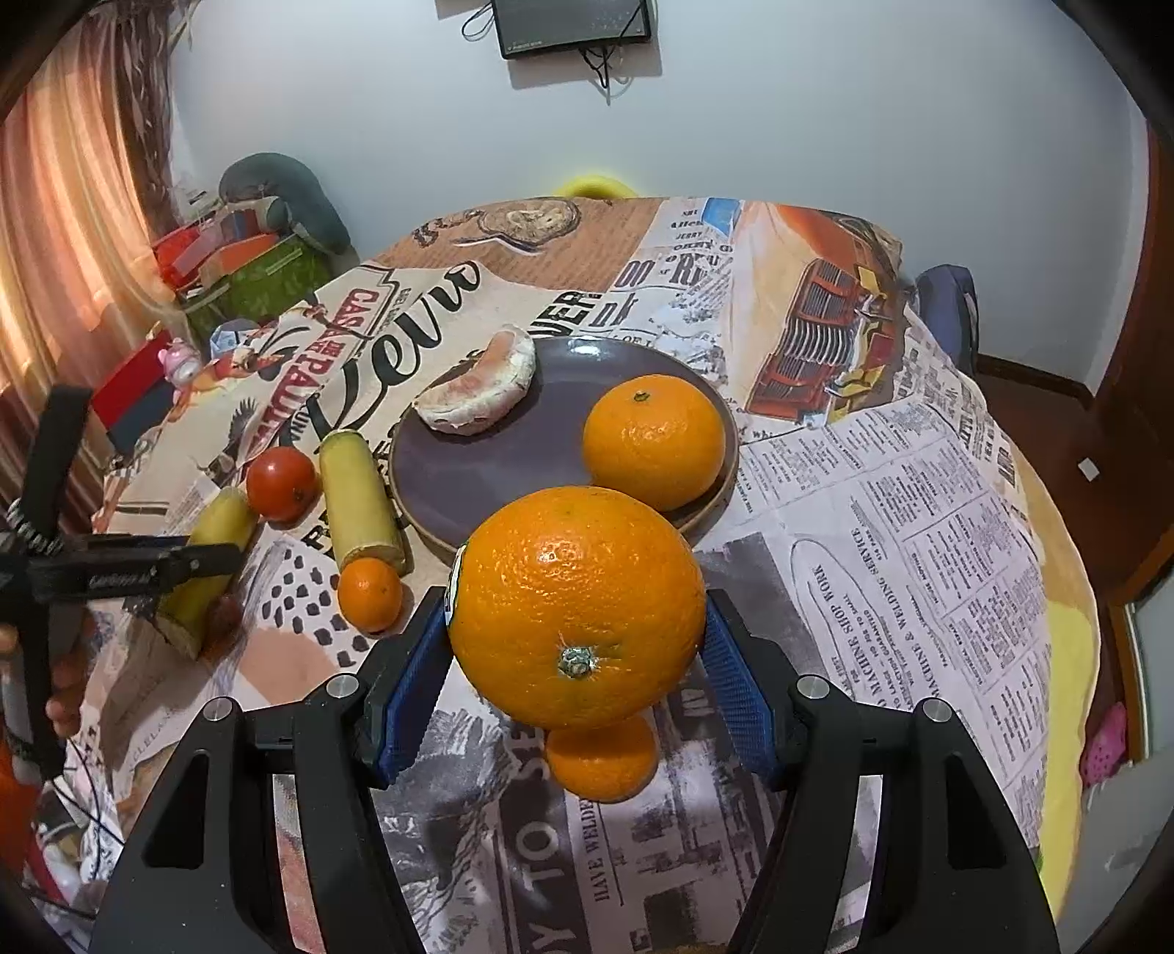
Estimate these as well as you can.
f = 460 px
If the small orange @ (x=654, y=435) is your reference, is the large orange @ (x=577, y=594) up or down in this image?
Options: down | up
down
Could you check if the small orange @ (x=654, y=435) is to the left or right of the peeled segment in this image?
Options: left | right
right
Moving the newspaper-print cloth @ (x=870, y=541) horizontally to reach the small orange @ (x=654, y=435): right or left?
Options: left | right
left
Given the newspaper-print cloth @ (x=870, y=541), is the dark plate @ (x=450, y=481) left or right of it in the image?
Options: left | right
left
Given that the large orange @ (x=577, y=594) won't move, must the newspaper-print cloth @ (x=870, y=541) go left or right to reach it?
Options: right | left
left
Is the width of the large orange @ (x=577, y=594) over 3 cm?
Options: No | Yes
Yes
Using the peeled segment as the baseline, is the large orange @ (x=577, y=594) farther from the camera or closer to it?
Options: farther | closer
closer
